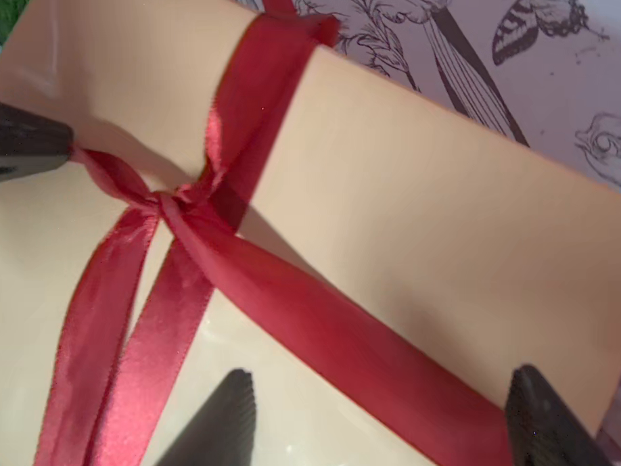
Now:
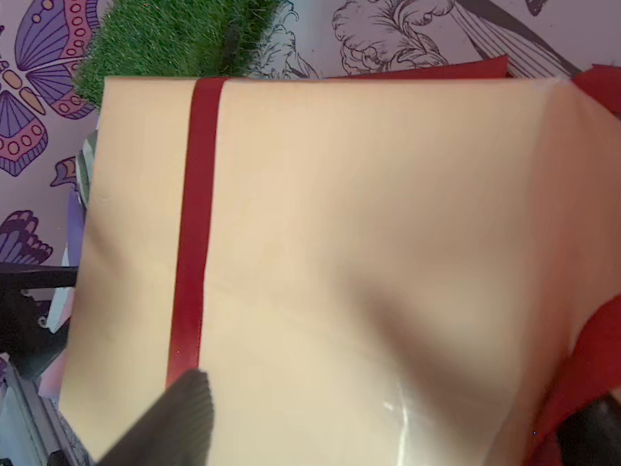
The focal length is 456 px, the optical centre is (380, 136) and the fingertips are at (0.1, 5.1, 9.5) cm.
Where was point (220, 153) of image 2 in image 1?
[292, 112]
